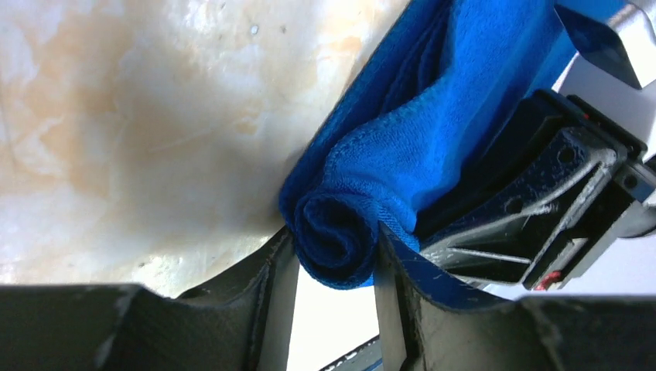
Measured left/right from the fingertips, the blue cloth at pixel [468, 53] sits 5.8 cm to the right.
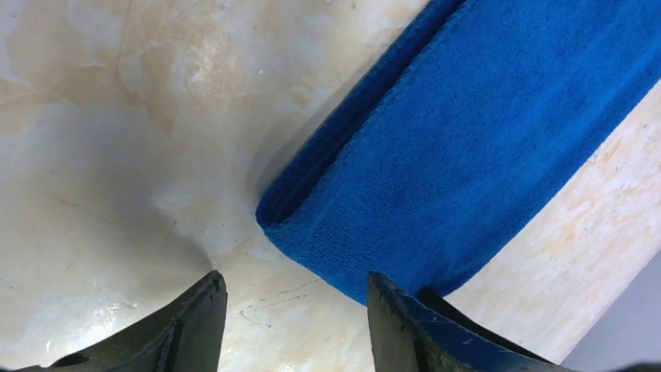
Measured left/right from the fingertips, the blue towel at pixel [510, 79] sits 8.8 cm to the right.
